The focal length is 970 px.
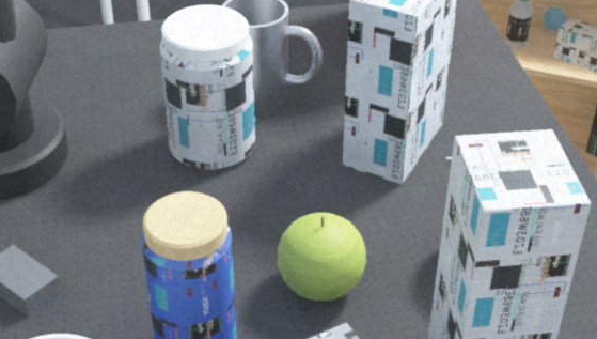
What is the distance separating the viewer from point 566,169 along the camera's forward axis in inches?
23.71

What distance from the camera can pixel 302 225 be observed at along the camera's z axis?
0.763m

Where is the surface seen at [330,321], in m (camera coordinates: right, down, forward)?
(0.025, 0.120, 0.769)

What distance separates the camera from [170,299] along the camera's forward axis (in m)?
0.670

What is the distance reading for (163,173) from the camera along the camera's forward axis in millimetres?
910

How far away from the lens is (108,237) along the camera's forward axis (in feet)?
2.763

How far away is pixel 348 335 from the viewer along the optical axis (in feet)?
2.074

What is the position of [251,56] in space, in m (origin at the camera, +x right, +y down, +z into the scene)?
(-0.042, -0.102, 0.868)

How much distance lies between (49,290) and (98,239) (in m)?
0.078

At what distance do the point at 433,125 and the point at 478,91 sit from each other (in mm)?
108

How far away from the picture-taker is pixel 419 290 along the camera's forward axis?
795mm

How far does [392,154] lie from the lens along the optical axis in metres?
0.883

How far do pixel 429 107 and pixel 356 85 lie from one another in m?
0.089

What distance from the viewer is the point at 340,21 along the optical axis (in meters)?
1.127

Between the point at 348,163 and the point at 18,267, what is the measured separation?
313 mm

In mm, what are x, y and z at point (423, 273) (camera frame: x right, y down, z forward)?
(105, 87, 811)
